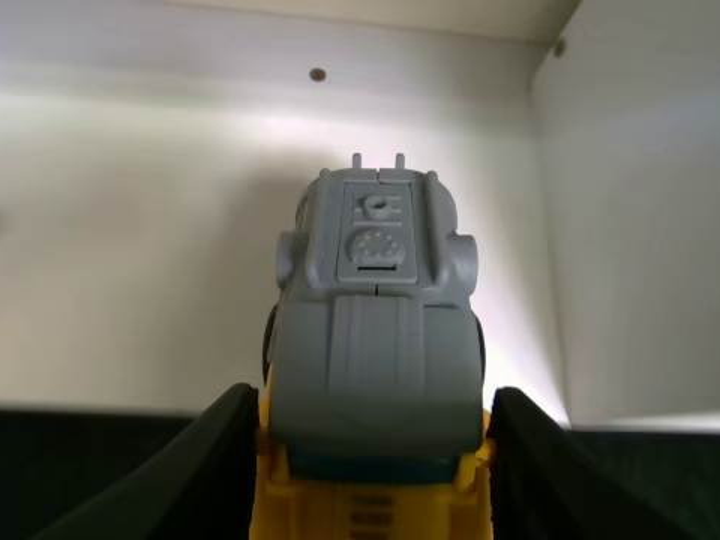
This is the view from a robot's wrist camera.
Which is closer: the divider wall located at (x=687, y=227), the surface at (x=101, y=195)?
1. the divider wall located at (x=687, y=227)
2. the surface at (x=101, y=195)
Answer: 1
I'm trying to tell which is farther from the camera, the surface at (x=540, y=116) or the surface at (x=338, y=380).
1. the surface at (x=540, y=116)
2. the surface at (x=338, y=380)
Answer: 1
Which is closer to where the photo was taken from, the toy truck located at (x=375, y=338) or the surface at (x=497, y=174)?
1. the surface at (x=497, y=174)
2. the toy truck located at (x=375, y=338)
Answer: 2
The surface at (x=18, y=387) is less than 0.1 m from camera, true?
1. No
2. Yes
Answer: 1
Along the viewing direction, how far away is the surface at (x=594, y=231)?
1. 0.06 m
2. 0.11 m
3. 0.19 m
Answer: 3
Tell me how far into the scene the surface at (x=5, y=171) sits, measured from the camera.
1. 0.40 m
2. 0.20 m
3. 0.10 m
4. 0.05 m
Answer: 2
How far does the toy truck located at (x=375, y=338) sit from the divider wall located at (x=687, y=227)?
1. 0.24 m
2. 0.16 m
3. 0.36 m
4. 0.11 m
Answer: 4
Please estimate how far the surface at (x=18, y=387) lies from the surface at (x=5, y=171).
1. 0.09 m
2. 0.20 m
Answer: 1
